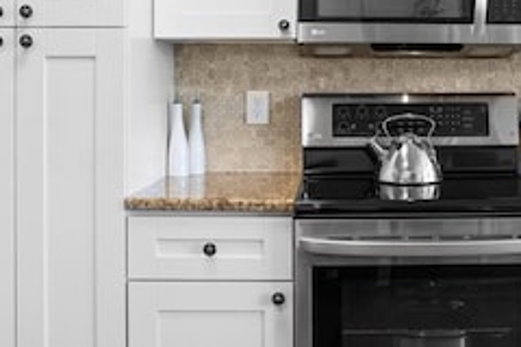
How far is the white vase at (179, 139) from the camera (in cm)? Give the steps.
Edges: (178, 101), (178, 178)
Real size ≈ 26.1 cm
Apparent size = 178 − 101 = 77 px
Focal length ≈ 820 px
Distance from the camera = focal length × real size ÷ apparent size = 820 × 26.1 ÷ 77 = 277.9 cm
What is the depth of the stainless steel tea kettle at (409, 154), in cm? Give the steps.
Edges: (404, 112), (404, 186)
Real size ≈ 23.2 cm
Apparent size = 186 − 112 = 74 px
Distance from the camera = focal length × real size ÷ apparent size = 820 × 23.2 ÷ 74 = 257.1 cm
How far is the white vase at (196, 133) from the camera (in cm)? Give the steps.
Edges: (195, 98), (198, 176)
Real size ≈ 26.6 cm
Apparent size = √((198 − 195)² + (176 − 98)²) = 78 px
Distance from the camera = focal length × real size ÷ apparent size = 820 × 26.6 ÷ 78 = 279.6 cm
